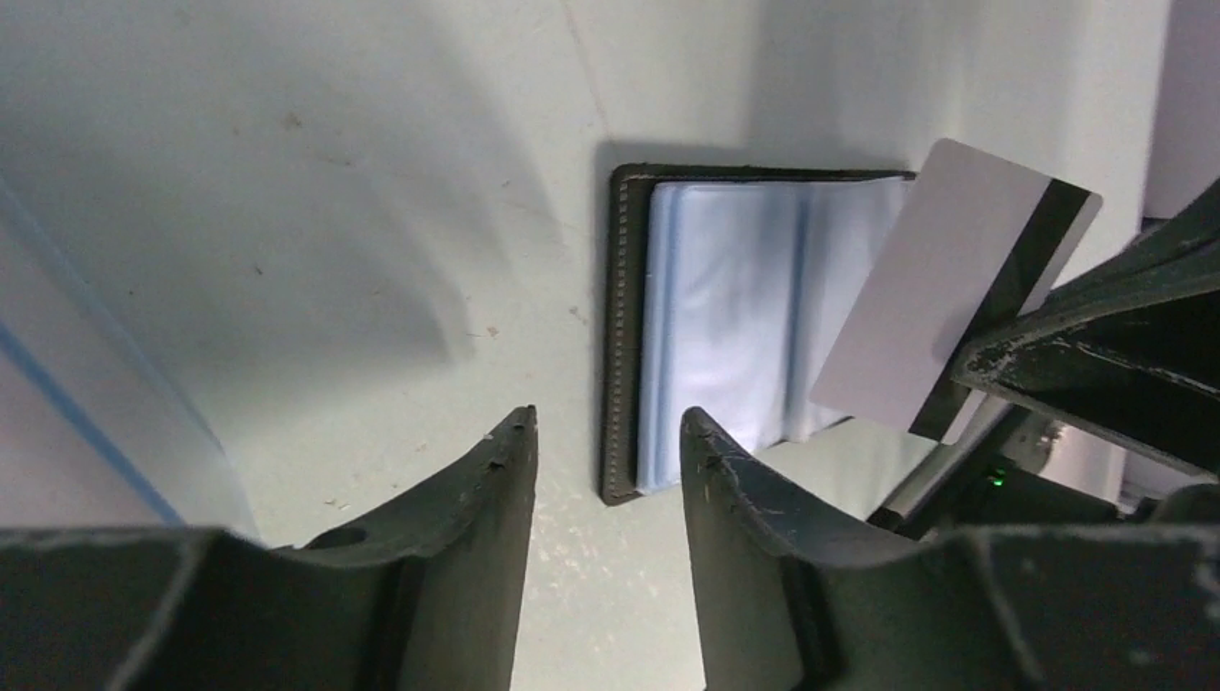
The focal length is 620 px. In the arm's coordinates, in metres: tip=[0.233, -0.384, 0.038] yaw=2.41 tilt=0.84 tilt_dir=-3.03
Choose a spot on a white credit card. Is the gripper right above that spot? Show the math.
White credit card: pixel (993, 222)
Spot straight below the gripper: (541, 390)
Error right in the picture ≈ 0.110 m
Error up in the picture ≈ 0.045 m
Picture right, in the arm's axes = (cos(yaw), sin(yaw)) = (cos(2.41), sin(2.41)) = (-0.744, 0.668)
Picture up, in the arm's axes = (-sin(yaw), cos(yaw)) = (-0.668, -0.744)
Move = error right × picture right + error up × picture up = 0.110 × (-0.744, 0.668) + 0.045 × (-0.668, -0.744) = (-0.112, 0.040) m
Goal = tip + move = (0.233, -0.384) + (-0.112, 0.040) = (0.121, -0.344) m
Distance to move = √((-0.112)² + 0.040²) = 0.119 m
Lined up (within 0.02 m)? 0.119 ≥ 0.02, so no
